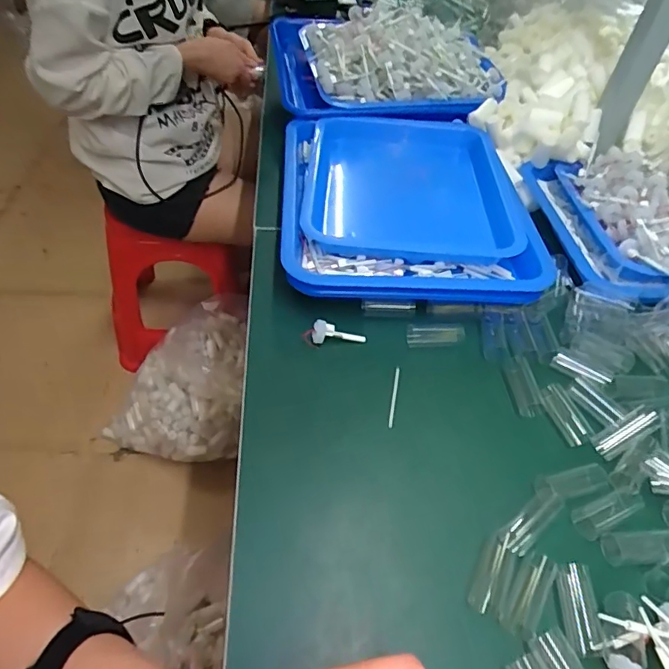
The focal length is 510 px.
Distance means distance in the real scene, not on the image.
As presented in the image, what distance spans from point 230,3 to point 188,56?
35.62 inches

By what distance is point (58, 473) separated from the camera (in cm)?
110.3

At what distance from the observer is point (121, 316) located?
1.232 m

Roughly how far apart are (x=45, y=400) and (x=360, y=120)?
113.0 centimetres

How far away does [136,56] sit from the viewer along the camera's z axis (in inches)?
30.45

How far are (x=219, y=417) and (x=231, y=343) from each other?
16.7 centimetres

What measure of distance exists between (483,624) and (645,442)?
0.196 metres

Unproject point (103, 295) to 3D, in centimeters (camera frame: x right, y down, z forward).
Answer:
(-67.5, -11.5, 147.6)

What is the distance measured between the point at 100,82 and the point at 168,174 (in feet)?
0.685

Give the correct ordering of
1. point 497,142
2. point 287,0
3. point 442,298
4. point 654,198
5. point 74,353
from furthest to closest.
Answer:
point 74,353 > point 287,0 > point 497,142 > point 654,198 > point 442,298

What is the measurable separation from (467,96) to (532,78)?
0.102m

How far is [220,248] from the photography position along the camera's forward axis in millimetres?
1056

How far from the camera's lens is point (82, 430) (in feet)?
3.974

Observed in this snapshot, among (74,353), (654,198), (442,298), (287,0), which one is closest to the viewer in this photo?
(442,298)

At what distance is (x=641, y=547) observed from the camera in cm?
34.6

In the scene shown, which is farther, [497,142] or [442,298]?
[497,142]

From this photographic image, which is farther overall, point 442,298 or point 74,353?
point 74,353

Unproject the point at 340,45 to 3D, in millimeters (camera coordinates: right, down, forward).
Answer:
(8, -388, 679)

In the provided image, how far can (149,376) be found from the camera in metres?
1.125

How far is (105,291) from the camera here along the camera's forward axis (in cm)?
148.7

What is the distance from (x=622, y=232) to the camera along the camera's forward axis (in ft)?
1.830

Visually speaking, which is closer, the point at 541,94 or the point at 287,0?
the point at 541,94

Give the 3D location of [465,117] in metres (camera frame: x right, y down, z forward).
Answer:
(0.180, -0.299, 0.697)
